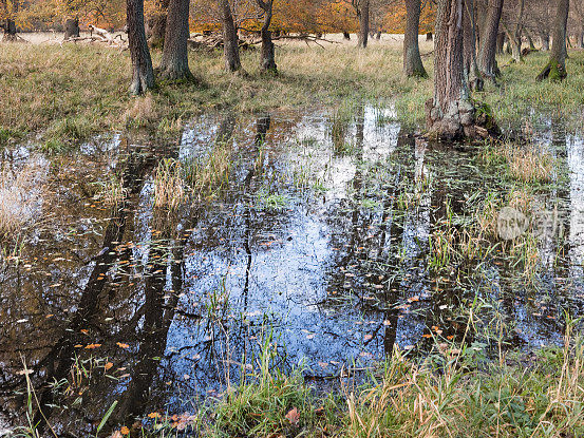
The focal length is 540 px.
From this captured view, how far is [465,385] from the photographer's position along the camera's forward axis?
3.25 meters

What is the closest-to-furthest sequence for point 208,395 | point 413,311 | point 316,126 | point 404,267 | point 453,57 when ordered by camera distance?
point 208,395 < point 413,311 < point 404,267 < point 453,57 < point 316,126

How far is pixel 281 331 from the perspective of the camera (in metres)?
4.31

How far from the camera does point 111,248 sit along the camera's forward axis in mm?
6106

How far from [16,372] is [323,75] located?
21.2 m

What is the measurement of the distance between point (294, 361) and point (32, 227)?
427 cm

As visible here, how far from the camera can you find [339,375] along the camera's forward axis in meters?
3.72

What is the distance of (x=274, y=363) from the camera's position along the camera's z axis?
3.79 metres

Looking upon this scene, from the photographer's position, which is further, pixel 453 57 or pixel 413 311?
pixel 453 57

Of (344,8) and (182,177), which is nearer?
(182,177)

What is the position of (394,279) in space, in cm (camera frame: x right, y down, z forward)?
(101, 60, 531)

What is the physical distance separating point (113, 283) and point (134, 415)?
6.92 feet

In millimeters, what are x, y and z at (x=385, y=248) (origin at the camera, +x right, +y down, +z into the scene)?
(1074, 338, 6138)

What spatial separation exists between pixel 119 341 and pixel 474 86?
17432 mm

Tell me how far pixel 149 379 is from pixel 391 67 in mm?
25457

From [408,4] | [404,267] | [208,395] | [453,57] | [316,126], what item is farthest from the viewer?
[408,4]

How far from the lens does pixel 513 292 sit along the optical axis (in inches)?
193

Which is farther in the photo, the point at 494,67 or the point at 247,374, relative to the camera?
the point at 494,67

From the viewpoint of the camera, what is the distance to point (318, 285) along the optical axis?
5177 millimetres

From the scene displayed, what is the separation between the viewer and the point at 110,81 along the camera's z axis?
51.3ft

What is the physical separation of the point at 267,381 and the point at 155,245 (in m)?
3.21

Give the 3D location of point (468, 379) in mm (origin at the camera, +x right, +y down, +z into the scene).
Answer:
(1168, 1062, 3537)

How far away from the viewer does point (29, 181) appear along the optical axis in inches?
333
